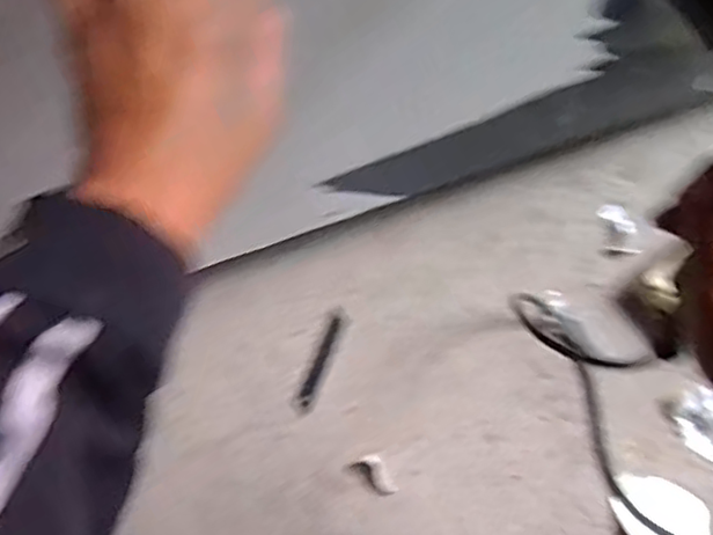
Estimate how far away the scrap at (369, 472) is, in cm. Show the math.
Edge pixels: (358, 458), (397, 491)
Actual size ≈ 4.4 cm
Apparent size = sqrt((397 - 358)^2 + (491 - 458)^2) = 51 px
Focal length ≈ 750 px
Distance from the camera = focal length * actual size / apparent size = 750 * 4.4 / 51 = 64.7 cm
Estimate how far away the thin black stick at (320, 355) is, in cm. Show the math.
Edge pixels: (341, 309), (299, 410)
Actual size ≈ 10.1 cm
Apparent size = sqrt((341 - 299)^2 + (410 - 309)^2) = 109 px
Distance from the camera = focal length * actual size / apparent size = 750 * 10.1 / 109 = 69.5 cm
